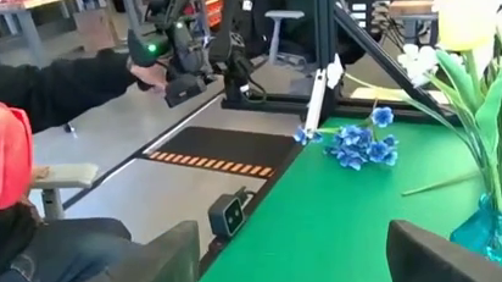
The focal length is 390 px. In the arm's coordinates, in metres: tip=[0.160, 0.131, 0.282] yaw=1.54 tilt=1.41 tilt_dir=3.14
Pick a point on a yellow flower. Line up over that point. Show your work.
Yellow flower: at (468, 3)
Spot straight below the gripper: below the picture
Offset right in the picture ≈ 0.133 m
Offset up in the picture ≈ 0.191 m
Picture right, in the arm's axes = (cos(yaw), sin(yaw)) = (cos(1.54), sin(1.54)) = (0.031, 1.000)
Picture up, in the arm's axes = (-sin(yaw), cos(yaw)) = (-1.000, 0.031)
Move = offset right · picture right + offset up · picture up = 0.133 · (0.031, 1.000) + 0.191 · (-1.000, 0.031) = (-0.187, 0.139) m
Target = tip + move = (0.160, 0.131) + (-0.187, 0.139) = (-0.027, 0.270) m
Length of the move = √((-0.187)² + 0.139²) = 0.233 m
Lined up already (within 0.02 m)? 0.233 ≥ 0.02, so no
